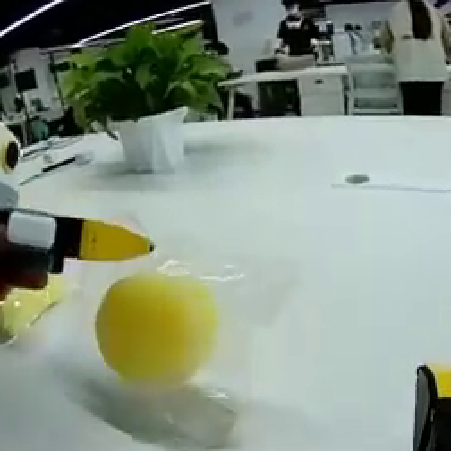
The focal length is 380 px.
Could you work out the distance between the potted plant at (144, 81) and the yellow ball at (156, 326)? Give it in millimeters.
The real-world distance between the potted plant at (144, 81) and the yellow ball at (156, 326) is approximately 535 millimetres.

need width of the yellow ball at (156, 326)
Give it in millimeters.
From the image, the width of the yellow ball at (156, 326) is estimated at 86 millimetres.

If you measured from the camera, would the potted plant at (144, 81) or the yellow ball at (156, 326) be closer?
Of the potted plant at (144, 81) and the yellow ball at (156, 326), nearest the camera position is the yellow ball.

